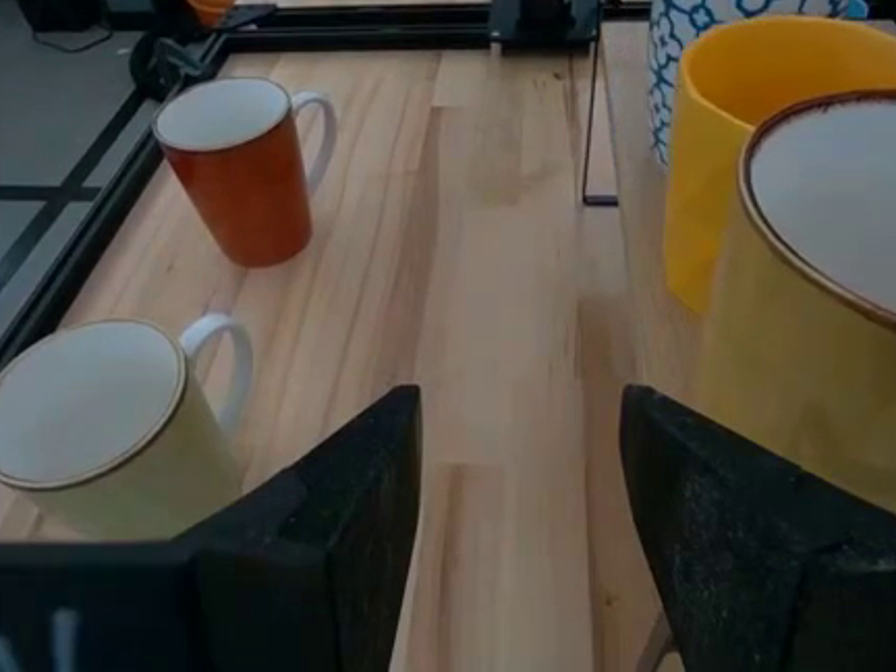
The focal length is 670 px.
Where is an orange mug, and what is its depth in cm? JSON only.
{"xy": [225, 129], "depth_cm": 45.9}
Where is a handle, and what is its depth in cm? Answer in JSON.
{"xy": [214, 322], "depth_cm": 36.2}
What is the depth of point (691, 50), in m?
0.244
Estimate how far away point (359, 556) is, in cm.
6.6
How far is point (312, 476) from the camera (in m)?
0.073
